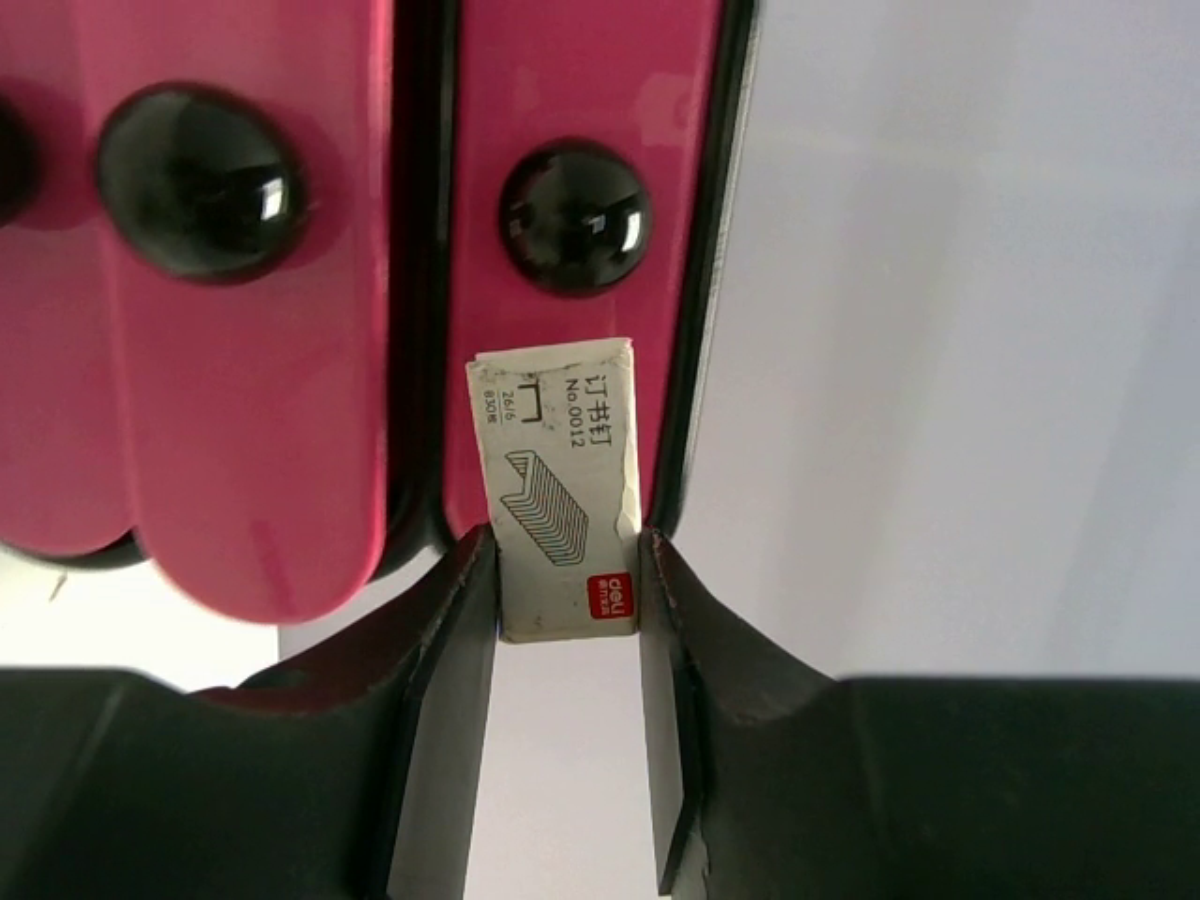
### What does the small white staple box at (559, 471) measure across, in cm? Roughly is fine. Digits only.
3

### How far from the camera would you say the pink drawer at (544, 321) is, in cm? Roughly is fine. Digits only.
16

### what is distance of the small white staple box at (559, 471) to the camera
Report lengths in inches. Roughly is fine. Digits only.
5

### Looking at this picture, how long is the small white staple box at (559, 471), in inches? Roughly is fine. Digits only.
2

